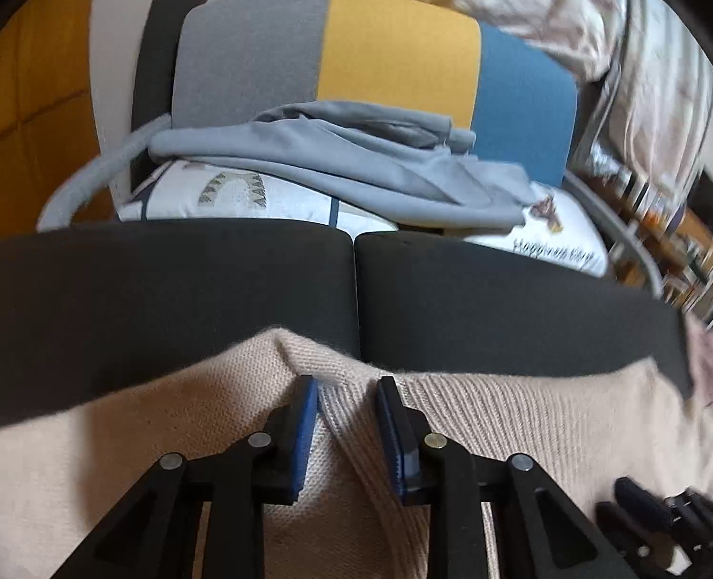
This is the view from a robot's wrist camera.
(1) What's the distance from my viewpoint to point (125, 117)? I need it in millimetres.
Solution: Looks like 683 millimetres.
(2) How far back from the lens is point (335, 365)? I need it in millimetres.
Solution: Its depth is about 121 millimetres.
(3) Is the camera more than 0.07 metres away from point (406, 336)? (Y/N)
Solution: Y
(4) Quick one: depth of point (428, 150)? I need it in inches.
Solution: The depth is 22.1 inches.
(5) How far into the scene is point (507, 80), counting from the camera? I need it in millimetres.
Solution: Approximately 549 millimetres.
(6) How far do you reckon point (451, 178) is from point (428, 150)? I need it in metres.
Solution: ~0.094 metres
